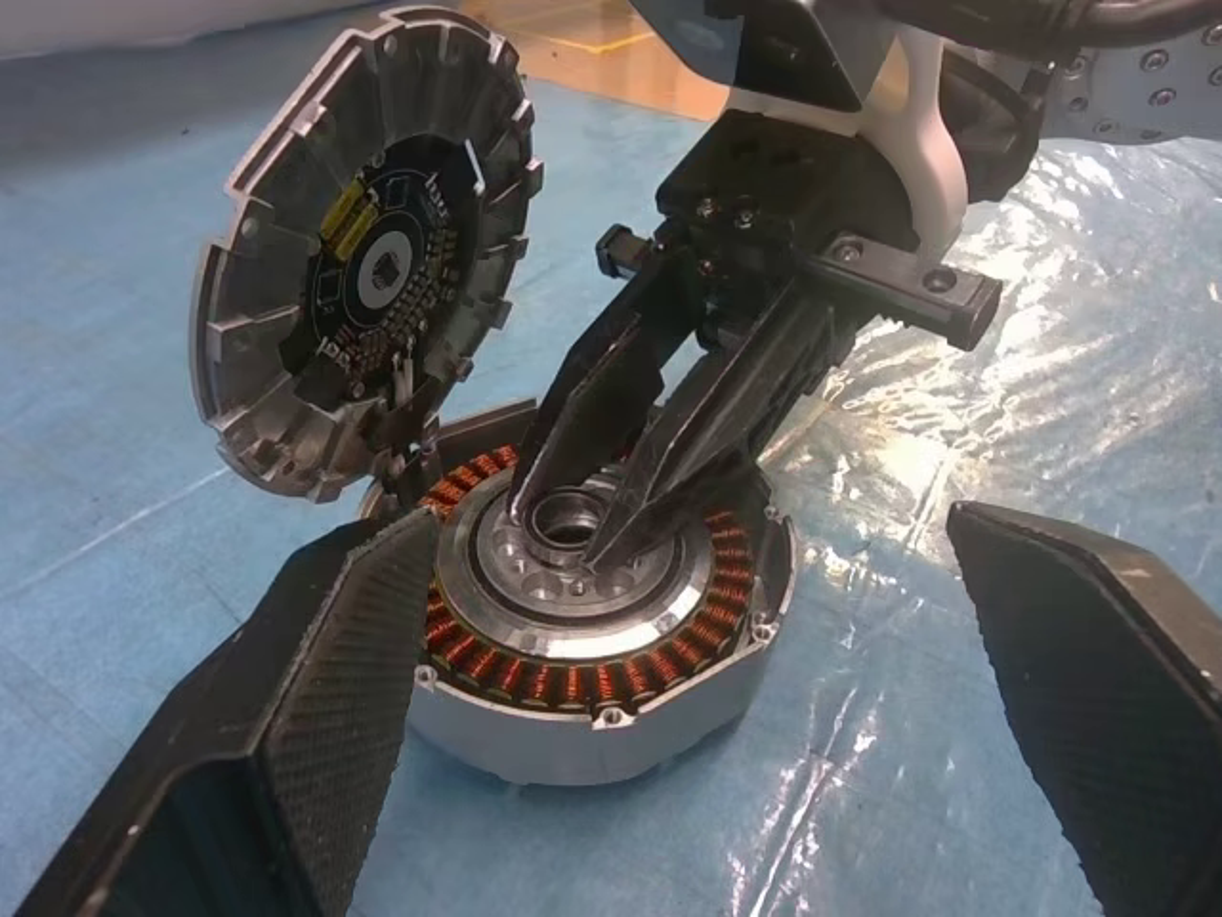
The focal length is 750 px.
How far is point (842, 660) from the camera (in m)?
0.182
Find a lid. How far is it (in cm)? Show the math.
Position in the image: (350, 297)
Edge pixels: (226, 457), (507, 43)
Apparent span = √((507 − 226)² + (457 − 43)²) = 500 px
Physical span ≈ 8.9 cm
Distance = focal length × physical span / apparent span = 750 × 8.9 / 500 = 13.3 cm
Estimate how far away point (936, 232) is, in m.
0.161
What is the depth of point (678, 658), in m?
0.143
